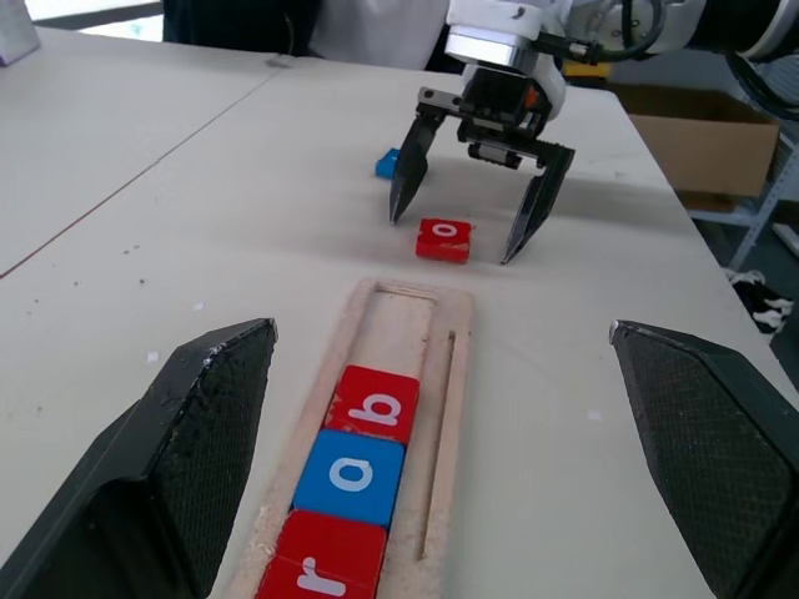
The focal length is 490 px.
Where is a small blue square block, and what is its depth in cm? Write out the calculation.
Position in the image: (351, 474)
Opposite edges: (305, 466), (397, 486)
Size in pixels = sqrt((397 - 305)^2 + (486 - 466)^2) = 94 px
Real size ≈ 3.1 cm
Depth = focal length * real size / size in pixels = 490 * 3.1 / 94 = 16.2 cm
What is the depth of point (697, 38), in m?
0.293
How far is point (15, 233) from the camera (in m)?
0.266
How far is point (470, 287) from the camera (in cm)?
26.3
